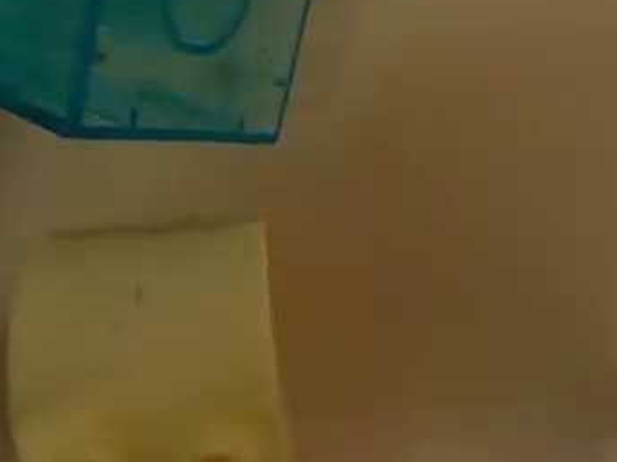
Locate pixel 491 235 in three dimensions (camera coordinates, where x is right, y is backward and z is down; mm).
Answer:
(26, -102, 1)

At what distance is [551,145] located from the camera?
98 millimetres

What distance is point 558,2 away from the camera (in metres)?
0.09

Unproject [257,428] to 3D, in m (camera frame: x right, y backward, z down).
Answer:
(-0.007, -0.093, 0.026)

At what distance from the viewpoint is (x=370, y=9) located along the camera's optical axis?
93mm

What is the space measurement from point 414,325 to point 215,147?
39mm

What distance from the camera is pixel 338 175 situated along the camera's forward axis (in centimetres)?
9.9

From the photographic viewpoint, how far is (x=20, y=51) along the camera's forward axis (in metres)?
0.07

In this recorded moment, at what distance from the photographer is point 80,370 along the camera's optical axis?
3.64 inches

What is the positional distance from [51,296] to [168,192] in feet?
0.07

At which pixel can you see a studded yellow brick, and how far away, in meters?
[147,351], 0.092 meters

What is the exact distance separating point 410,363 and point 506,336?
0.57 inches

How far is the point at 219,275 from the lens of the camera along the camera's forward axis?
0.311ft

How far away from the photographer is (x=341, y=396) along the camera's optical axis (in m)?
0.11

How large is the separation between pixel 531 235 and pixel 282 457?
0.152 ft
